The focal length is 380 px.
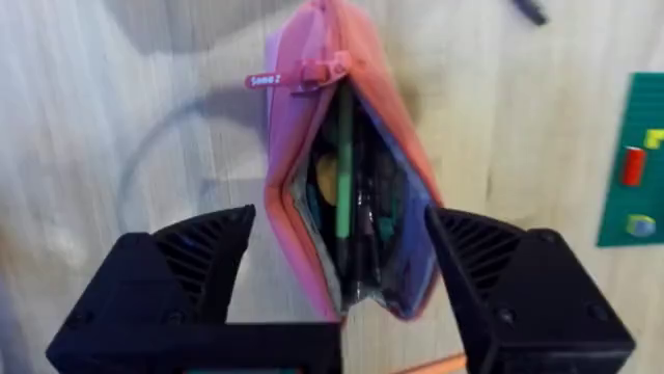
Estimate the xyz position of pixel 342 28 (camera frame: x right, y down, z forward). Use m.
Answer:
(0.003, -0.082, 0.203)

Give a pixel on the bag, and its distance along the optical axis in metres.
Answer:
(342, 177), 0.264 metres

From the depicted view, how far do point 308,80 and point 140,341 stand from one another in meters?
0.14

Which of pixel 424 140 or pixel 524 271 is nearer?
pixel 524 271

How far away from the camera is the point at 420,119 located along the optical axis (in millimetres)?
306

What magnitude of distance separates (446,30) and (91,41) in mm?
254

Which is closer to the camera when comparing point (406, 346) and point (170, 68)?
point (170, 68)

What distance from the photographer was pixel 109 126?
27.6 centimetres

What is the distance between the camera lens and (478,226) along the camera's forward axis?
0.525 ft

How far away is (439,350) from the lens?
0.37 meters

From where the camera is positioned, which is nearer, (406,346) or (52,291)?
(52,291)

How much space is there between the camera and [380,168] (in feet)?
0.89

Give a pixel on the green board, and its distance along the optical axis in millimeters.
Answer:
[630,112], 327 millimeters

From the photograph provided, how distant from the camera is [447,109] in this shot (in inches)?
12.08

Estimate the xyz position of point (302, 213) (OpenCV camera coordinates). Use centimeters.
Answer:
(-2.3, 2.1, 25.1)

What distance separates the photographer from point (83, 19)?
256 mm

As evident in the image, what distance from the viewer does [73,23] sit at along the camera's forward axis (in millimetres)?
256

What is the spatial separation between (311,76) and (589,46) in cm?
25.3

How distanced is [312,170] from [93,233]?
18.0 cm
